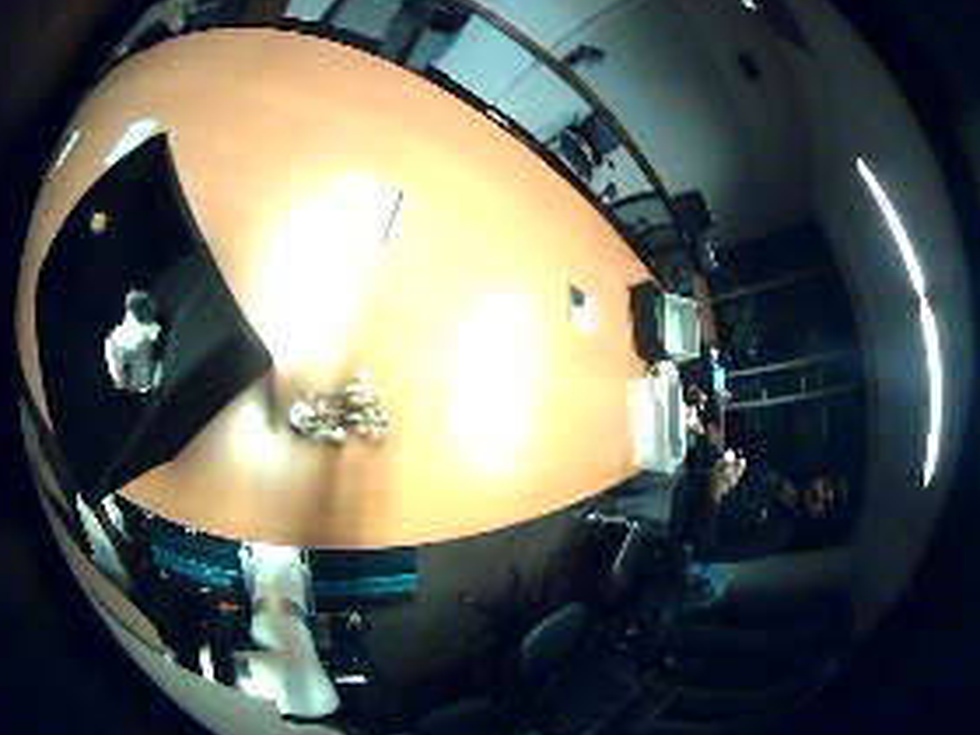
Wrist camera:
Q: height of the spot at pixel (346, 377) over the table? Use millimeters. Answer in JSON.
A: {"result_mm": 0}
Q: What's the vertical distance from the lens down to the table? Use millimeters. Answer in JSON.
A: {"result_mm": 506}
